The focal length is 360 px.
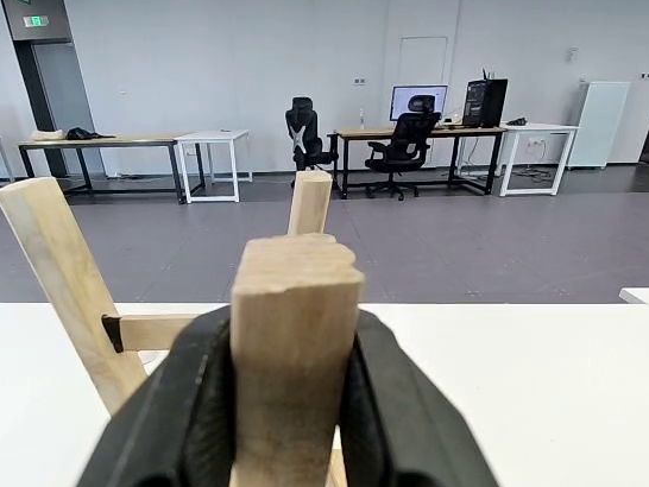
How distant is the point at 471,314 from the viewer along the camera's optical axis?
1.406ft

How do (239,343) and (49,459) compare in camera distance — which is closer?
(239,343)

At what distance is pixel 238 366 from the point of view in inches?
2.72

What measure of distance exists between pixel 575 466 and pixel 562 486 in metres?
0.023

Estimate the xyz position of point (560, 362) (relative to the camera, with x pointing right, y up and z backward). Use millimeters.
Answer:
(230, -118, -363)

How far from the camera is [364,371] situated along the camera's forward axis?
0.065 m

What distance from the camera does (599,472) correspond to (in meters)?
0.261

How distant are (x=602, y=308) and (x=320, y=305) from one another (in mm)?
511

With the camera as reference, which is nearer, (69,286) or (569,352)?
(69,286)

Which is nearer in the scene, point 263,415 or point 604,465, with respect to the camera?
point 263,415

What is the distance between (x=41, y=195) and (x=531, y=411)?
14.57 inches

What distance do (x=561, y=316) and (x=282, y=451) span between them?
0.455 meters

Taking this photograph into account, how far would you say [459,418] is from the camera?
62 mm

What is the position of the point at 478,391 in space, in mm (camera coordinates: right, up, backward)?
(138, -134, -326)

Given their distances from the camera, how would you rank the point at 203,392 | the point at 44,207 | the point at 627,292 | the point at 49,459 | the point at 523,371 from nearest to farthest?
the point at 203,392
the point at 44,207
the point at 49,459
the point at 523,371
the point at 627,292

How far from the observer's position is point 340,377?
2.78 inches

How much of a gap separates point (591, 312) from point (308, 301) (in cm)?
49.5

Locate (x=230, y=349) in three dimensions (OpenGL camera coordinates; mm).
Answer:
(-20, -22, -72)

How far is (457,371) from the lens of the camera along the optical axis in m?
0.348

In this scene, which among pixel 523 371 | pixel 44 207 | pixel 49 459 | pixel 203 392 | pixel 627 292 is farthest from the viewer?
pixel 627 292

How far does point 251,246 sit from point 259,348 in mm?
28

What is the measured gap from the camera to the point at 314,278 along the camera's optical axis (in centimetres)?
6.8

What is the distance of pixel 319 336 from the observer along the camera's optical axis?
6.8cm
